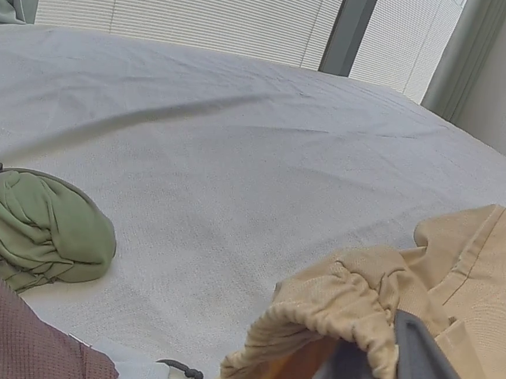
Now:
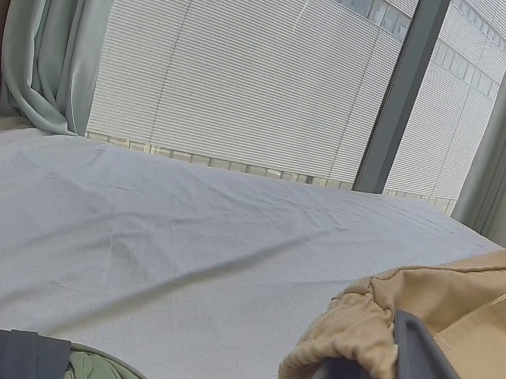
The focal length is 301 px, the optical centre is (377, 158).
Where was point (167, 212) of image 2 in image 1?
[119, 72]
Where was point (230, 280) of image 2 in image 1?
[184, 122]
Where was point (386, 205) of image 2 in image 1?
[352, 85]
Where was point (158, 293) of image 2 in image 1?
[105, 129]
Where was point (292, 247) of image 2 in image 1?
[252, 102]
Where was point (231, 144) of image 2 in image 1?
[188, 22]
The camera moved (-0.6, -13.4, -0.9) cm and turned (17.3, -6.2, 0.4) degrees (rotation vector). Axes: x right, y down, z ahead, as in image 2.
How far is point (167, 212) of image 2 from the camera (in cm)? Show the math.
In image 1: (119, 72)
Lens distortion: too large to triangulate
Estimated depth ≈ 58.9 cm
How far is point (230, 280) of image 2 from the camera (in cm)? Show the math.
In image 1: (184, 122)
Lens distortion: too large to triangulate
Estimated depth ≈ 47.5 cm
